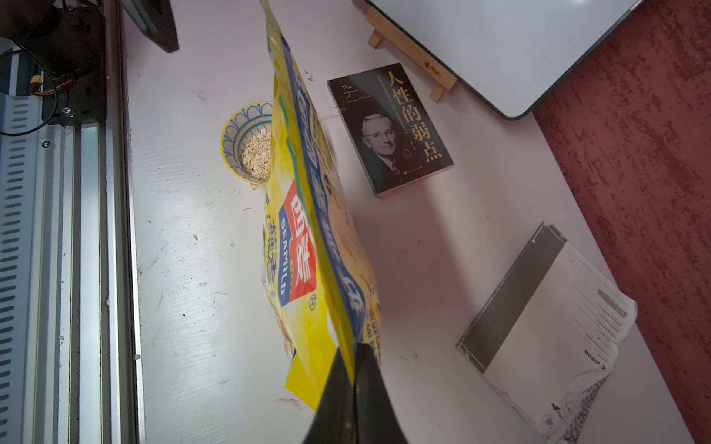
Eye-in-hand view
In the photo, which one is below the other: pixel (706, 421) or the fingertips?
pixel (706, 421)
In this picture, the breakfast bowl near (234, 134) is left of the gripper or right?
left
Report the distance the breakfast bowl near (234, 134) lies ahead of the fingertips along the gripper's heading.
29.0 cm
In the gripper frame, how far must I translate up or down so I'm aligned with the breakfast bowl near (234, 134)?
2.9 cm up
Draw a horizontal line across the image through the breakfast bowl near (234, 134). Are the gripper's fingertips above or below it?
below
